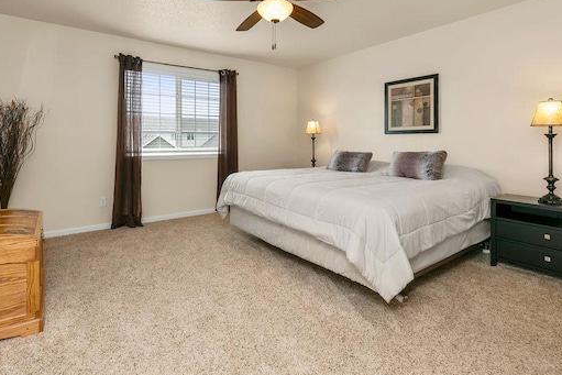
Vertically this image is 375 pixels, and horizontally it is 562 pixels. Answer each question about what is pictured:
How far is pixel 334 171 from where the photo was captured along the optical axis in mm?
4099

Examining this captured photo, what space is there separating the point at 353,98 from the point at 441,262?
286 centimetres

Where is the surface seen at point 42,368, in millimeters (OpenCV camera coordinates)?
(-1127, 856, 1488)

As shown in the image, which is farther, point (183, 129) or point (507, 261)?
point (183, 129)

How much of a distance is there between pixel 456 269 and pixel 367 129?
234cm

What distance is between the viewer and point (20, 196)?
3460 millimetres

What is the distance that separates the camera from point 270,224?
2986mm

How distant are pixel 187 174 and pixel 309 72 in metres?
2.68

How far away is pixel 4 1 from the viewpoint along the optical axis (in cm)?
296

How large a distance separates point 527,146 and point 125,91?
4420 mm

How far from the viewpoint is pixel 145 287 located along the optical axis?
237 cm

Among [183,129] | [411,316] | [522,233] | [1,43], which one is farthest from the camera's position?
[183,129]

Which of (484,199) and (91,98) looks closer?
(484,199)

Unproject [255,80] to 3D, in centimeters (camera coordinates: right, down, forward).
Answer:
(-41, -173, 515)

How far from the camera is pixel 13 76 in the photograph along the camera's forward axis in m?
3.34

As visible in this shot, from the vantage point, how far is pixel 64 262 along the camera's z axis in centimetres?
284

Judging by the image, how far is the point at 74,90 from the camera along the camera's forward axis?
3685 mm

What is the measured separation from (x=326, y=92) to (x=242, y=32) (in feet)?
6.06

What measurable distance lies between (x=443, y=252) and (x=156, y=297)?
7.17 ft

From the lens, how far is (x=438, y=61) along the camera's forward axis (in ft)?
12.1

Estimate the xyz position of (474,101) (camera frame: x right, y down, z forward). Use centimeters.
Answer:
(205, -91, 342)

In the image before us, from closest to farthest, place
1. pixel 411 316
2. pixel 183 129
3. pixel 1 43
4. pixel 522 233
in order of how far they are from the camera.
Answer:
1. pixel 411 316
2. pixel 522 233
3. pixel 1 43
4. pixel 183 129

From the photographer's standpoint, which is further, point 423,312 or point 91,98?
point 91,98
